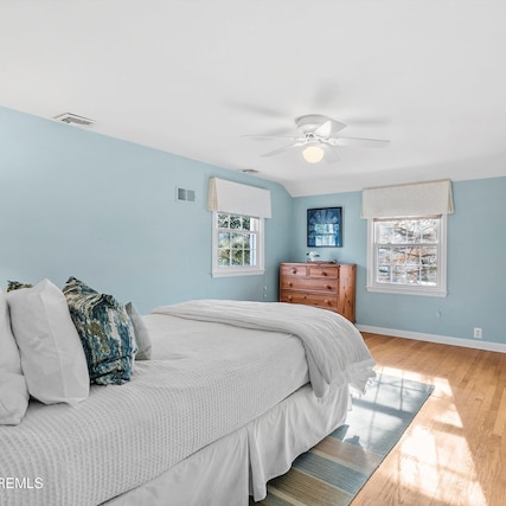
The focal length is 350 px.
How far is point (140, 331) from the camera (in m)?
1.699
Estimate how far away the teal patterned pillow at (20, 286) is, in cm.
162.6
